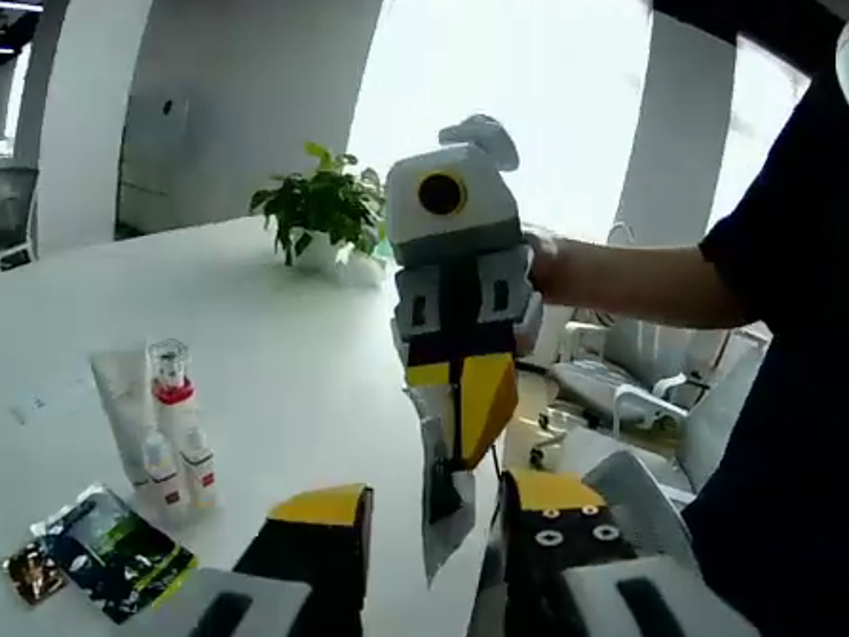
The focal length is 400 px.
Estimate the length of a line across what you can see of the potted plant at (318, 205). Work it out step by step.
Physical span ≈ 30.4 cm
Edge pixels: (289, 175), (363, 252)
Span in pixels = √((363 - 289)² + (252 - 175)²) = 107 px
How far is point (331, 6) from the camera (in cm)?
227.9
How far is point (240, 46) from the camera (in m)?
2.464
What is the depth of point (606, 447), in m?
1.171
